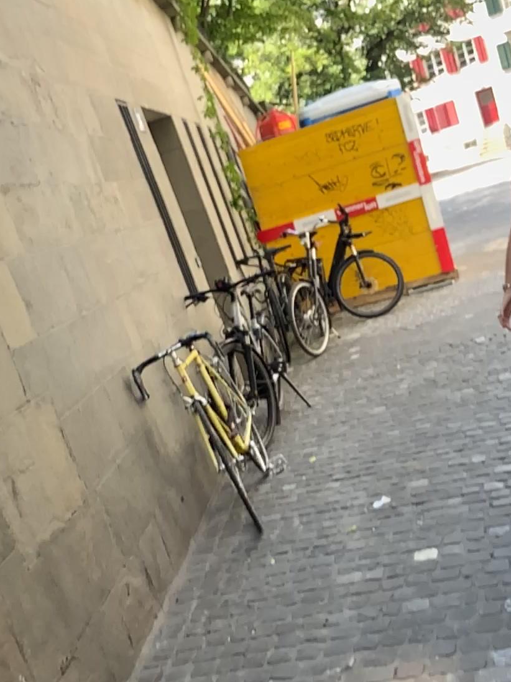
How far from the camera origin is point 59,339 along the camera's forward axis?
383cm

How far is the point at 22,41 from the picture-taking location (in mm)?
4905

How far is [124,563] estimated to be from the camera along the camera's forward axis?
3.73 metres

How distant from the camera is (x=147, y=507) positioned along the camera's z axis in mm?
4241

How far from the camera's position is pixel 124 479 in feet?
13.3

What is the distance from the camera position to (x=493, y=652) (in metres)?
2.90

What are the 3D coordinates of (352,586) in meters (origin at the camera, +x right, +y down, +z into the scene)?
(0.36, 0.91, 3.66)

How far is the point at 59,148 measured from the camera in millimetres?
4716

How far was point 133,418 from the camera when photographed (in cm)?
447

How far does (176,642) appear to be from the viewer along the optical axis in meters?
3.57
